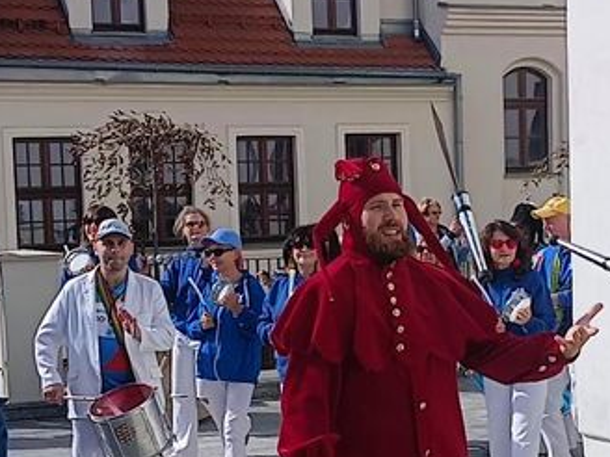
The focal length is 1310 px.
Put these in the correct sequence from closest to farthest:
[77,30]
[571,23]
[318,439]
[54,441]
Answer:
[318,439]
[571,23]
[54,441]
[77,30]

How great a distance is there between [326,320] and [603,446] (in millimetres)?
3605

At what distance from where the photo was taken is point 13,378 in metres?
14.2

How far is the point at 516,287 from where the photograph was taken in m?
8.55

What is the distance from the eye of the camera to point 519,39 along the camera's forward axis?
74.4ft

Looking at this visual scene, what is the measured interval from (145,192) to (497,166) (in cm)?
649

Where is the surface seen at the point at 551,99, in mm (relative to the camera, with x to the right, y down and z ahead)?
(4274, -2237, 23049)

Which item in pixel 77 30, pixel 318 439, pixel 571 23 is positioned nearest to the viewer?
pixel 318 439

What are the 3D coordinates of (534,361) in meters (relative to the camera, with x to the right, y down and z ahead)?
(0.80, 0.46, 4.58)

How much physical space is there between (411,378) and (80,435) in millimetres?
3604

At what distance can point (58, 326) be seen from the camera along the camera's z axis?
7.80 metres

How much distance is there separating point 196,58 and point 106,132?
2.37m

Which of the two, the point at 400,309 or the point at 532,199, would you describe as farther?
the point at 532,199

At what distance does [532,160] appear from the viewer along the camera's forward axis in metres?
23.1

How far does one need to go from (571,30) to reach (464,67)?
14.7m

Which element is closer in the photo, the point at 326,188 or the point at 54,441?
the point at 54,441

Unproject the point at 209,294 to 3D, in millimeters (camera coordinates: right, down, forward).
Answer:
(-694, 478, 9481)

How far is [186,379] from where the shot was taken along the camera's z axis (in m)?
11.0

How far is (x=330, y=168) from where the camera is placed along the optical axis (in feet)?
70.3

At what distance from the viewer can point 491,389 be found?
8517 mm

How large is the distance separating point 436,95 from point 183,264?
1262 centimetres

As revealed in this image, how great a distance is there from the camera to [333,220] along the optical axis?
186 inches

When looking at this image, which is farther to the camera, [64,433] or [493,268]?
[64,433]
